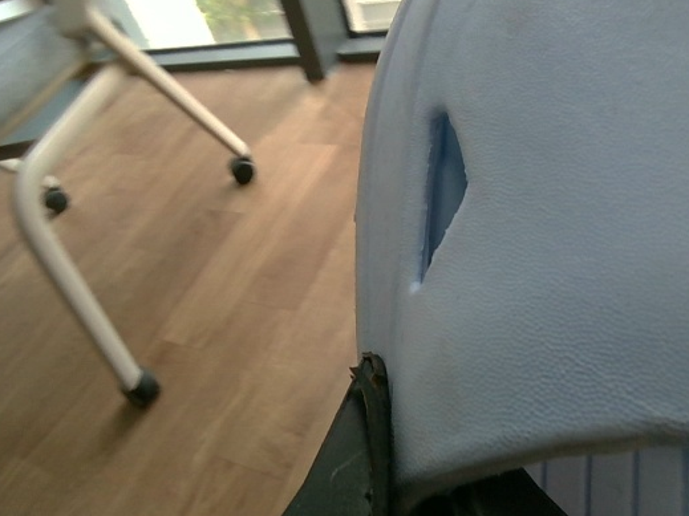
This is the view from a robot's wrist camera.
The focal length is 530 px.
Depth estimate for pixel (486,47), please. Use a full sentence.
Seen from the camera, pixel (486,47) lies at a depth of 3.1 inches.
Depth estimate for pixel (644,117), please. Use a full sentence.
Seen from the camera, pixel (644,117) lies at a depth of 2.5 inches.
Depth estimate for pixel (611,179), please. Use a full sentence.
Seen from the camera, pixel (611,179) lies at a depth of 2.5 inches.
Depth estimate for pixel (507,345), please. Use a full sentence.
Seen from the camera, pixel (507,345) lies at a depth of 2.5 inches.
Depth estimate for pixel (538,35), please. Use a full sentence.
Seen from the camera, pixel (538,35) lies at a depth of 2.9 inches.
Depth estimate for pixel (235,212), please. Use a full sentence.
Seen from the camera, pixel (235,212) lies at a depth of 44.0 inches.
